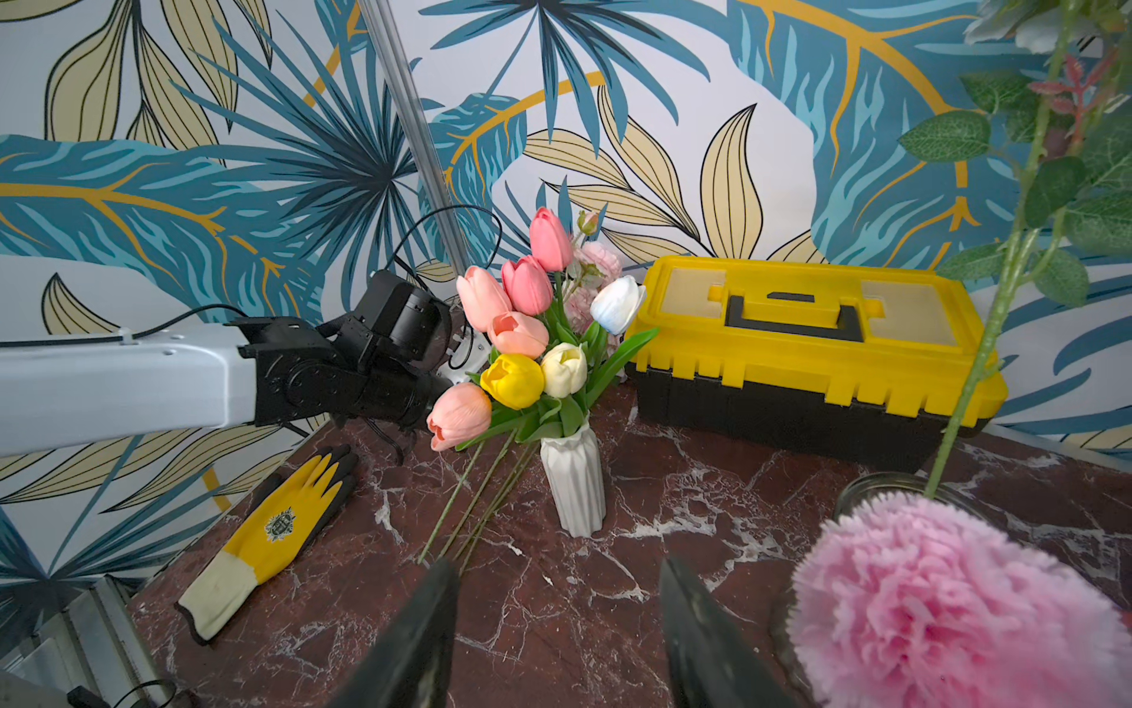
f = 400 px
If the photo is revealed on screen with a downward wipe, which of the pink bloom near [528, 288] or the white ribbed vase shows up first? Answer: The pink bloom
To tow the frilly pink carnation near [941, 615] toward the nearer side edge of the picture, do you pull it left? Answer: No
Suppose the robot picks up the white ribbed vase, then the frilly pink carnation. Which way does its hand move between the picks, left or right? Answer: Right
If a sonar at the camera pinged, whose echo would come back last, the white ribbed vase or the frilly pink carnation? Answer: The white ribbed vase
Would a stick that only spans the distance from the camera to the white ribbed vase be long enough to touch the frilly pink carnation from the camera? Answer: Yes
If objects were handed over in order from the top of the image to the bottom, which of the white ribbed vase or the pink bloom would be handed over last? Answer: The white ribbed vase
